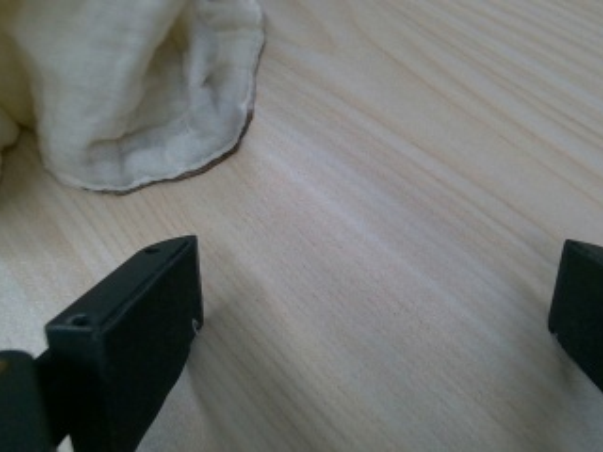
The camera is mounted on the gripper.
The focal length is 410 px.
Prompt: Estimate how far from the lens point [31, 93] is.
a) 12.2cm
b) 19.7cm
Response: a

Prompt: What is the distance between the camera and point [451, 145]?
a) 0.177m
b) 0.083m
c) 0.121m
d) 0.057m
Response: c

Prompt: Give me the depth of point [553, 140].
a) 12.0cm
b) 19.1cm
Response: a

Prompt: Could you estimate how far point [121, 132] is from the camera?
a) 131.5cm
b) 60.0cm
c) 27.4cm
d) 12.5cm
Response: d

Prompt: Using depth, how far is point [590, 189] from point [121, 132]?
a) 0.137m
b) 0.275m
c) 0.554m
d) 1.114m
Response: a

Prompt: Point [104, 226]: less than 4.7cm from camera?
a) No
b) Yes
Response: a

